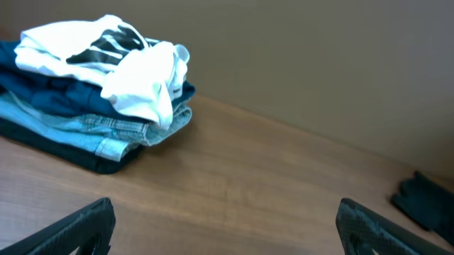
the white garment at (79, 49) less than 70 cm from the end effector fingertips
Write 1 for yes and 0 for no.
1
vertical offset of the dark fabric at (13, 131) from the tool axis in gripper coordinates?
It's 6.9 cm down in the gripper's frame.
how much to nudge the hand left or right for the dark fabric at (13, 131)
Probably 29.2 cm left.
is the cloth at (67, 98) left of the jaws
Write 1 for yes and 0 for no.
1
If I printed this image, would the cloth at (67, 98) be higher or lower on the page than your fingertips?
The cloth at (67, 98) is higher in the image.
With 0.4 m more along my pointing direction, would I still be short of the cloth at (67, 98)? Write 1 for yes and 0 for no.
0
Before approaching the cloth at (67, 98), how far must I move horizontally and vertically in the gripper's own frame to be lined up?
Shift 22.1 cm left and 2.9 cm down.
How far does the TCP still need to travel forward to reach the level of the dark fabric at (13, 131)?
Something like 20.5 cm.
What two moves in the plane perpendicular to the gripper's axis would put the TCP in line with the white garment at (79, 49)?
You'd move 21.3 cm left and 2.9 cm up.
